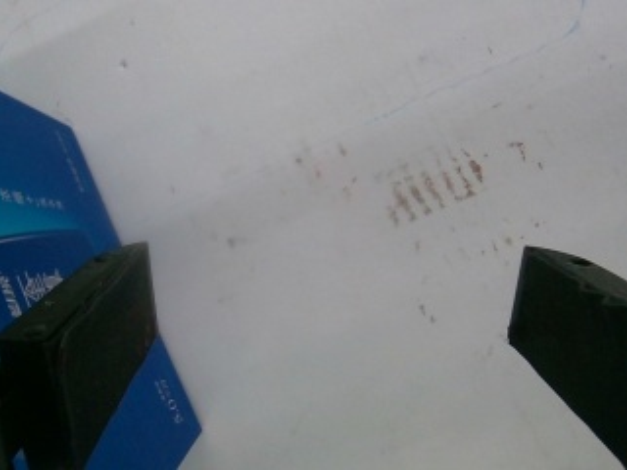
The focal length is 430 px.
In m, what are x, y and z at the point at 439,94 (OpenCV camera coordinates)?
(0.089, -0.099, 0.306)

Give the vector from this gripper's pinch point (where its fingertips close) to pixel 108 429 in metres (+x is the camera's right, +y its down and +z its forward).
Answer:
(-0.105, 0.089, 0.091)

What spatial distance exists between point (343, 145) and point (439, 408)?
0.20 metres

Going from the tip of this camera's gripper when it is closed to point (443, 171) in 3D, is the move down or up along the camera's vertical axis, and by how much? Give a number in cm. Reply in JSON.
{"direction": "up", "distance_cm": 5.3}

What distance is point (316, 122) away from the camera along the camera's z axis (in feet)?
1.00

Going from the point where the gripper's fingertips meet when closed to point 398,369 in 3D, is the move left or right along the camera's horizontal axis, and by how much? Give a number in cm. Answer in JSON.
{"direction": "right", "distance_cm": 5.7}

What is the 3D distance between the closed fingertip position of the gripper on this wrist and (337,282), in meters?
0.19

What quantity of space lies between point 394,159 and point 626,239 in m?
0.17

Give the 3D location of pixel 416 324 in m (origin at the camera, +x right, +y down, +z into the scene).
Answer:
(0.072, 0.063, 0.305)

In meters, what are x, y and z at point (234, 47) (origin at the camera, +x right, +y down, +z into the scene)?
(-0.058, -0.137, 0.307)

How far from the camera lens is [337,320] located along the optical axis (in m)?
0.30

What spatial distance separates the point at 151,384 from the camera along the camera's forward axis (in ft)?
0.86

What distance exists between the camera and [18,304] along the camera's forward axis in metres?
0.18

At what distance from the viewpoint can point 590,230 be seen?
0.30 m

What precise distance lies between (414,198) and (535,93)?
112mm

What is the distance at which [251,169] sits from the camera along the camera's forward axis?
1.004 ft

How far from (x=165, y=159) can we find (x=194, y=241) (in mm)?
64

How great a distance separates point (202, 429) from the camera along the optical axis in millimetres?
305

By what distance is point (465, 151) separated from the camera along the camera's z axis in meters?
0.31

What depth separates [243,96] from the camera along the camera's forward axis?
12.06 inches

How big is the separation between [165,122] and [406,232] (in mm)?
192

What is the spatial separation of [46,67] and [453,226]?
0.32 m
